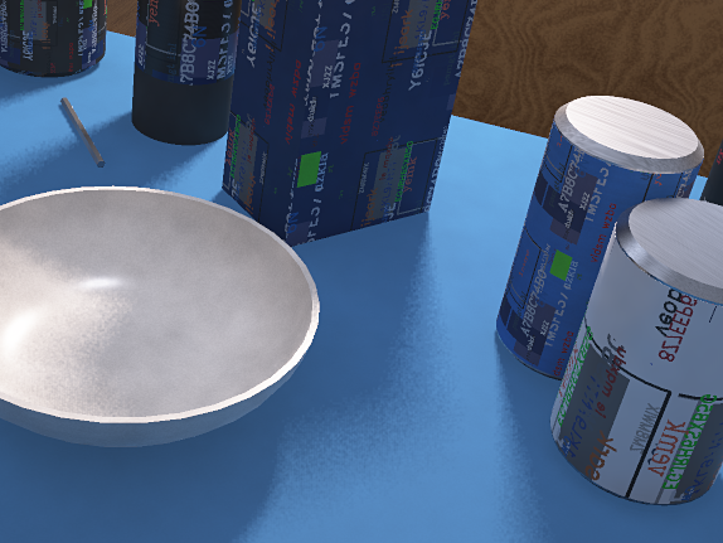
true distance the box at pixel <349, 49> to the can at pixel <673, 348>: 21 centimetres
lens-to-surface at <277, 281> distance: 49 centimetres
distance the surface at <277, 281> to the surface at <295, 47>: 11 centimetres
the box at pixel <349, 49> depth from viewpoint: 52 centimetres
the surface at <532, 369> z-depth: 52 centimetres
deeper object, the can at pixel <673, 348> vs the surface at <251, 311>: The surface at <251, 311>
